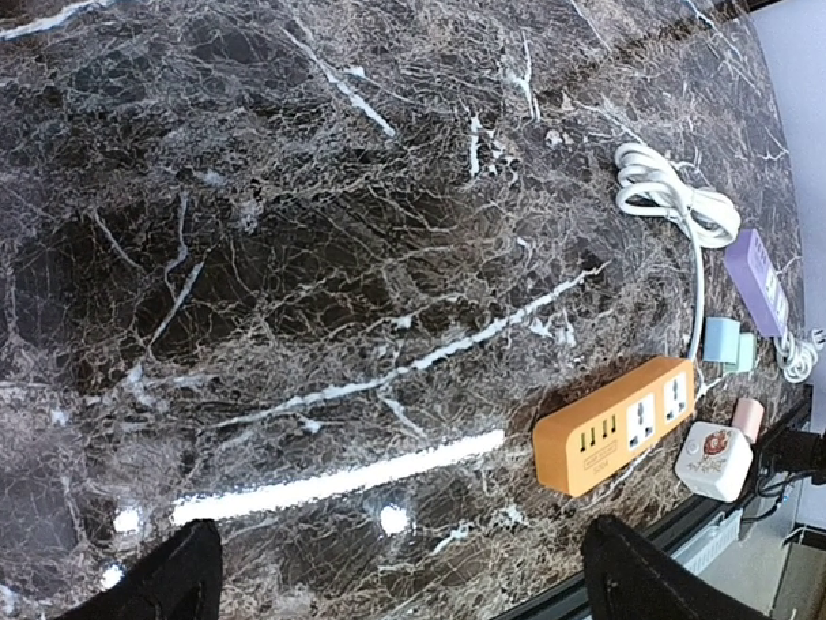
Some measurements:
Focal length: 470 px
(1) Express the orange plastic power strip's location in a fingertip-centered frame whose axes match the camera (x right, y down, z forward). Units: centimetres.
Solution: (11.5, 3.3, 17.2)
